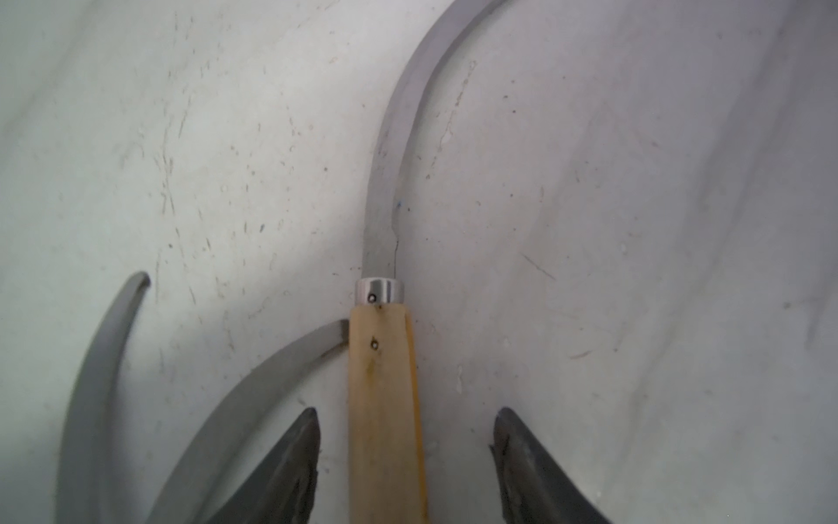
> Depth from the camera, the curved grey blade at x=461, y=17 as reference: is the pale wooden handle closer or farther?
closer
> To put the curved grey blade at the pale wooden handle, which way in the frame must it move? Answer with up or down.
down
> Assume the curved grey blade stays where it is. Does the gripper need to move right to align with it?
yes
